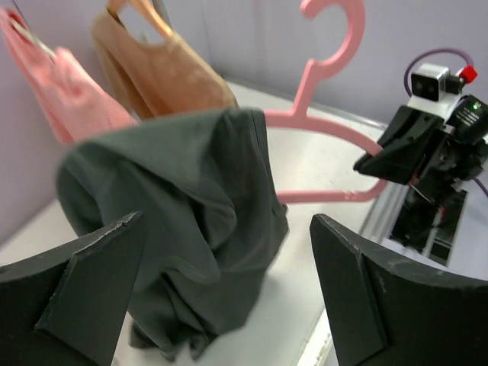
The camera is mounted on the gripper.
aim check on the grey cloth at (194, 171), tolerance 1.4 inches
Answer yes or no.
no
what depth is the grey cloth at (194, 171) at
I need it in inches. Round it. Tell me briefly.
About 10 inches.
